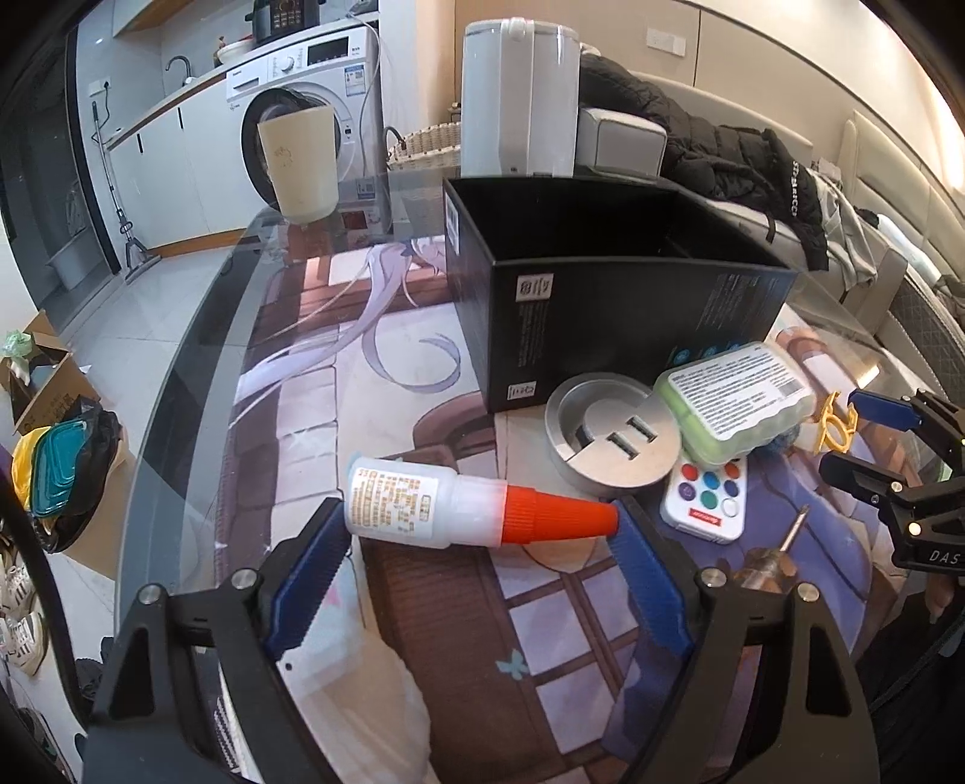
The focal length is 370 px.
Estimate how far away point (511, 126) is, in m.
0.278
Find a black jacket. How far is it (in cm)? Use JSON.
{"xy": [748, 167], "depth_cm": 74.5}
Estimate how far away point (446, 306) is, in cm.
22.1
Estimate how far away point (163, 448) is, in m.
0.148
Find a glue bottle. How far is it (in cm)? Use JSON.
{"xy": [393, 502], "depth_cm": 10.3}
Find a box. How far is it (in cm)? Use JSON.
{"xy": [571, 276], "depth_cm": 12.1}
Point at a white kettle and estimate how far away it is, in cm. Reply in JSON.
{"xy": [500, 145], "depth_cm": 29.5}
